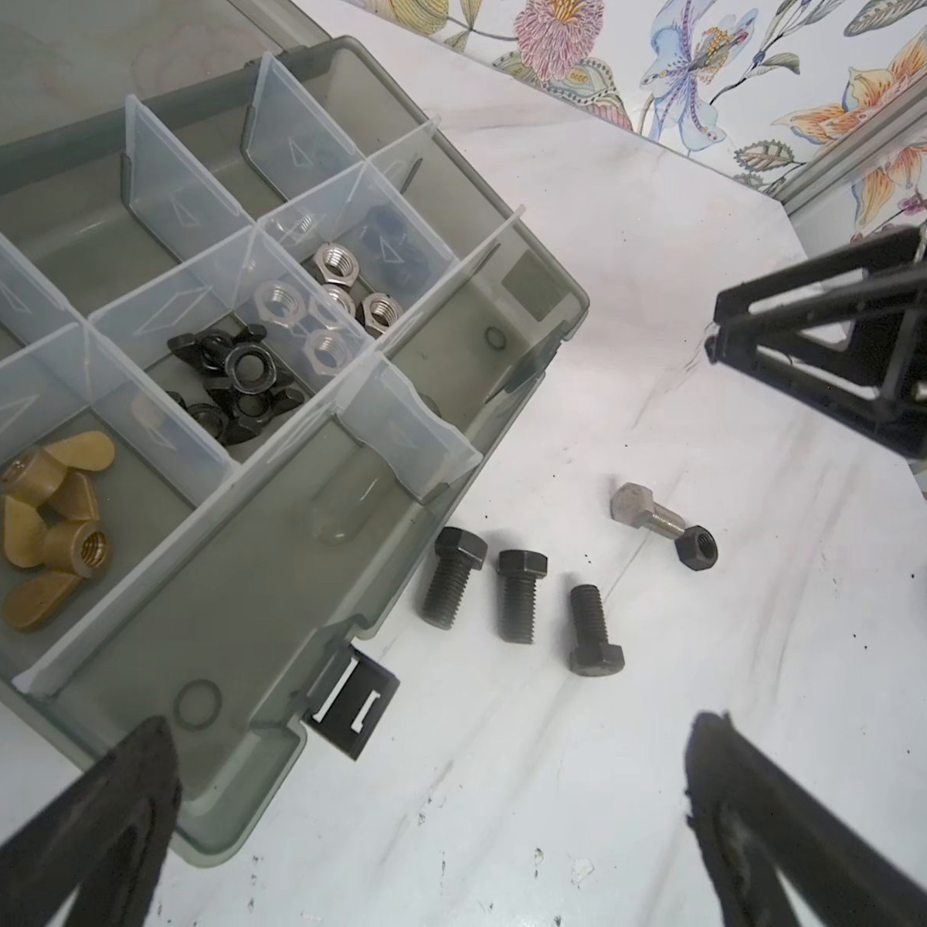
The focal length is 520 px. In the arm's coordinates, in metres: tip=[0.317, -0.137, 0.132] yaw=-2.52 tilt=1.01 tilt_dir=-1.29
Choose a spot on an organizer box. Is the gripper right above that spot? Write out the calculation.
Organizer box: pixel (253, 642)
Going straight down, the gripper lands at: (309, 742)
Offset right in the image ≈ -0.011 m
Offset up in the image ≈ 0.031 m
Image right, in the arm's axes = (cos(yaw), sin(yaw)) = (cos(-2.52), sin(-2.52)) = (-0.813, -0.582)
Image up, in the arm's axes = (-sin(yaw), cos(yaw)) = (0.582, -0.813)
Move = offset right × image right + offset up × image up = -0.011 × (-0.813, -0.582) + 0.031 × (0.582, -0.813) = (0.027, -0.019) m
New position = tip + move = (0.317, -0.137) + (0.027, -0.019) = (0.344, -0.156) m
Distance to move = √(0.027² + (-0.019)²) = 0.033 m
Lined up (within 0.02 m)? 0.033 ≥ 0.02, so no
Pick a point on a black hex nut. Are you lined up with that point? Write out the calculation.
Black hex nut: pixel (695, 549)
Going straight down, the gripper lands at: (309, 742)
Offset right in the image ≈ 0.251 m
Offset up in the image ≈ 0.096 m
Image right, in the arm's axes = (cos(yaw), sin(yaw)) = (cos(-2.52), sin(-2.52)) = (-0.813, -0.582)
Image up, in the arm's axes = (-sin(yaw), cos(yaw)) = (0.582, -0.813)
Move = offset right × image right + offset up × image up = 0.251 × (-0.813, -0.582) + 0.096 × (0.582, -0.813) = (-0.148, -0.224) m
New position = tip + move = (0.317, -0.137) + (-0.148, -0.224) = (0.169, -0.361) m
Distance to move = √((-0.148)² + (-0.224)²) = 0.268 m
Lined up (within 0.02 m)? 0.268 ≥ 0.02, so no
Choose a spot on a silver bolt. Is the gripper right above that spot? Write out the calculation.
Silver bolt: pixel (643, 514)
Going straight down, the gripper lands at: (309, 742)
Offset right in the image ≈ 0.202 m
Offset up in the image ≈ 0.109 m
Image right, in the arm's axes = (cos(yaw), sin(yaw)) = (cos(-2.52), sin(-2.52)) = (-0.813, -0.582)
Image up, in the arm's axes = (-sin(yaw), cos(yaw)) = (0.582, -0.813)
Move = offset right × image right + offset up × image up = 0.202 × (-0.813, -0.582) + 0.109 × (0.582, -0.813) = (-0.101, -0.206) m
New position = tip + move = (0.317, -0.137) + (-0.101, -0.206) = (0.216, -0.343) m
Distance to move = √((-0.101)² + (-0.206)²) = 0.229 m
Lined up (within 0.02 m)? 0.229 ≥ 0.02, so no
